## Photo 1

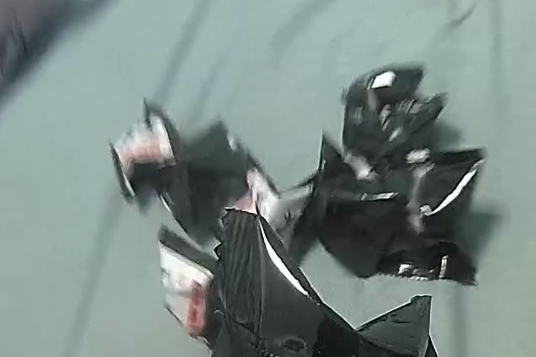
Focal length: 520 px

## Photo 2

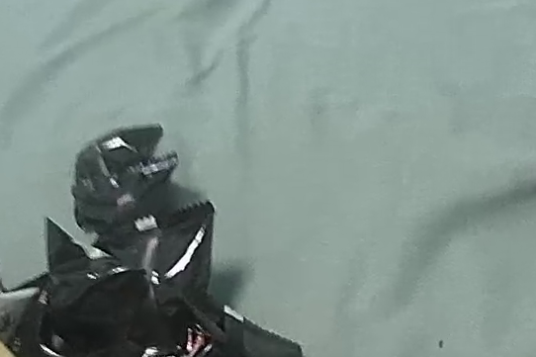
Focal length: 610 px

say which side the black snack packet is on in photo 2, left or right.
left
